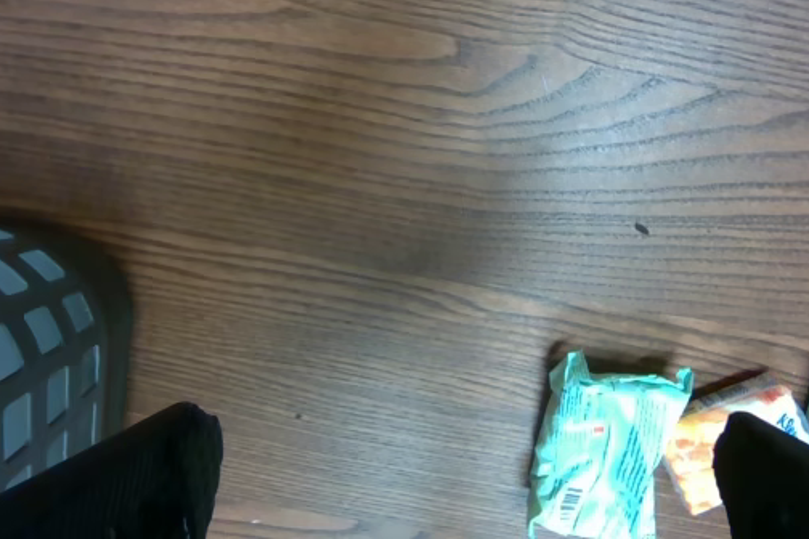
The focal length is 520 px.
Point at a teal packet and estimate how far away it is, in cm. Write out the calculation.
Location: (612, 416)
Edge pixels: (538, 440), (658, 461)
Size in pixels = √((658 − 538)² + (461 − 440)²) = 122 px
Actual size ≈ 6.4 cm
Depth = focal length × actual size ÷ size in pixels = 520 × 6.4 ÷ 122 = 27.3 cm
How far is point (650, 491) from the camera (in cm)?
28.2
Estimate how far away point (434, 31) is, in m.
0.251
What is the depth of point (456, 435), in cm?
30.4
